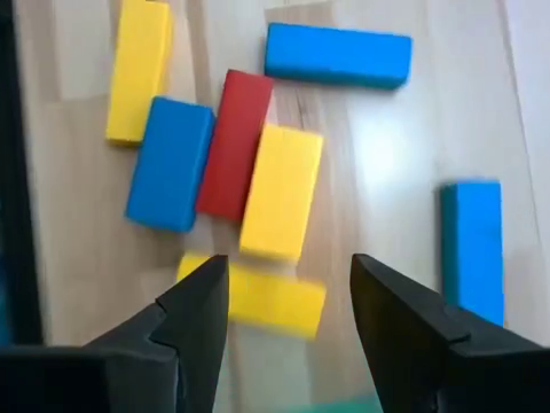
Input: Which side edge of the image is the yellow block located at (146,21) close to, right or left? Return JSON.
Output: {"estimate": "left"}
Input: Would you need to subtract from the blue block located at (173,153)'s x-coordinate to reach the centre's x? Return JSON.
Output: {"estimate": "no"}
